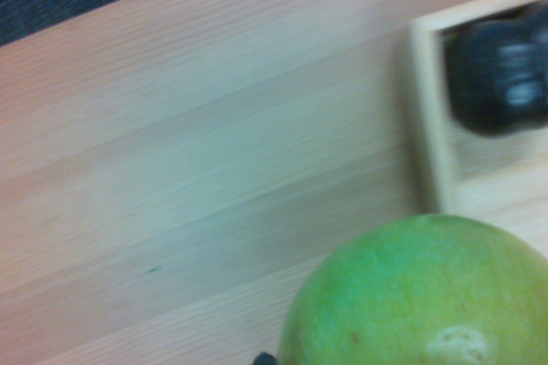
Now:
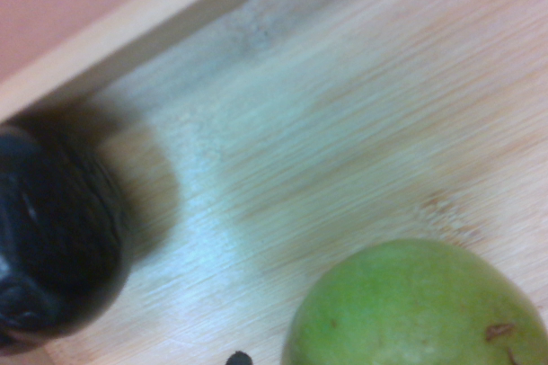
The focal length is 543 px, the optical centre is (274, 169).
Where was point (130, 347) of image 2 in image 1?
[488, 178]
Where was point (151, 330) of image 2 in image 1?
[506, 168]
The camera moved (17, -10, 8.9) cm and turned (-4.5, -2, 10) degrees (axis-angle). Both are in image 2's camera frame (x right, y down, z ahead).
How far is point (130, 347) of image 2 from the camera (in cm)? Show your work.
In image 1: (488, 178)
Lens distortion: small
Corrected for the turn = (488, 178) rotated by (4.5, 2, -10) degrees = (506, 96)
Shift in x = 506 - 130 = 376 px
Pixels from centre = 506 - 274 = 232 px
Depth = (focal length × move right - pixels from centre × move ahead) / shift = (543 × 17 - 232 × 8.9) / 376 = (9231 - 2064.8) / 376 = 7166.2 / 376 = 19.1 cm
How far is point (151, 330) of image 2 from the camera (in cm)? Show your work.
In image 1: (506, 168)
Lens distortion: small
Corrected for the turn = (506, 168) rotated by (4.5, 2, -10) degrees = (523, 82)
Shift in x = 523 - 151 = 372 px
Pixels from centre = 523 - 274 = 249 px
Depth = (focal length × move right - pixels from centre × move ahead) / shift = (543 × 17 - 249 × 8.9) / 372 = (9231 - 2216.1) / 372 = 7014.9 / 372 = 18.9 cm
